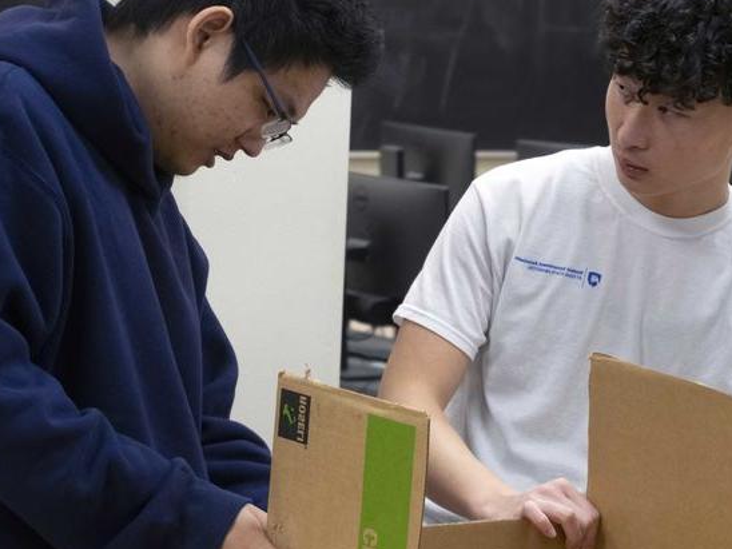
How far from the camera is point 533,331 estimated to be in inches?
70.9

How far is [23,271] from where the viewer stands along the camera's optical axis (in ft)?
3.98

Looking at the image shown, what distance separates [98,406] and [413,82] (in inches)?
224

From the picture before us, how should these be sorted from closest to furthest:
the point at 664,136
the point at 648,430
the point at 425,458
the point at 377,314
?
the point at 425,458 < the point at 648,430 < the point at 664,136 < the point at 377,314

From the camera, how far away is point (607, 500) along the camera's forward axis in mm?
1386

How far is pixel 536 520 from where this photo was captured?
1352 mm

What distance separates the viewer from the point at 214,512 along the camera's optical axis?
4.22 feet

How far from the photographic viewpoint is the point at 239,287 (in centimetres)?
257

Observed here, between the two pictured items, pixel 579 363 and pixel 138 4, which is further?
pixel 579 363

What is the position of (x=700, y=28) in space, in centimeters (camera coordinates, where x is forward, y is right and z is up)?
(168, 39, 28)

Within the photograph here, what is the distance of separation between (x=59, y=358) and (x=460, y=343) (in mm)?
595

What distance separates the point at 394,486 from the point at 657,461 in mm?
295

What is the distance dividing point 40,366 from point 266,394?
136 cm

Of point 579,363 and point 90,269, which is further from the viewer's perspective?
point 579,363

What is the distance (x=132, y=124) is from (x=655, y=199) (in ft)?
2.45

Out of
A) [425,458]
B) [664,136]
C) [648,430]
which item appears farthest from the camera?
[664,136]

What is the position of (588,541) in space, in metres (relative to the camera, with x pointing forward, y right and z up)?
(1.40, 0.21, -0.26)

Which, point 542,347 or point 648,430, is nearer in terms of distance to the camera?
point 648,430

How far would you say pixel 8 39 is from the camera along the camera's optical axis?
1.31m

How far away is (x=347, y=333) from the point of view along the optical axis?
17.5ft

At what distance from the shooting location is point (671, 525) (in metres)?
1.30

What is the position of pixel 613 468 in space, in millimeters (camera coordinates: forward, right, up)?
(1368, 232, -181)

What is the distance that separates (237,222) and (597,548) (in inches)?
49.8
